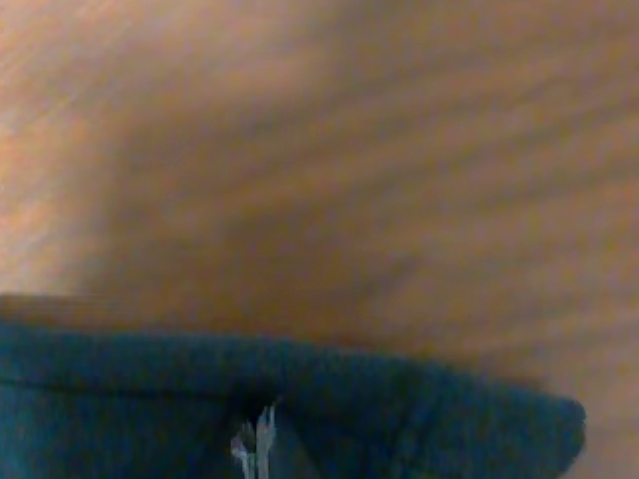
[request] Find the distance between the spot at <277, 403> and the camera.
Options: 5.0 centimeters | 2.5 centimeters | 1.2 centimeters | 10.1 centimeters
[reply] 10.1 centimeters
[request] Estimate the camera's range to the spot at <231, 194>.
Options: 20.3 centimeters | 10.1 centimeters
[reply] 10.1 centimeters
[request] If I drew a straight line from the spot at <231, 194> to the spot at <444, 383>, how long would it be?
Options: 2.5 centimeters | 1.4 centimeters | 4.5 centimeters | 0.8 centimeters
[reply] 4.5 centimeters
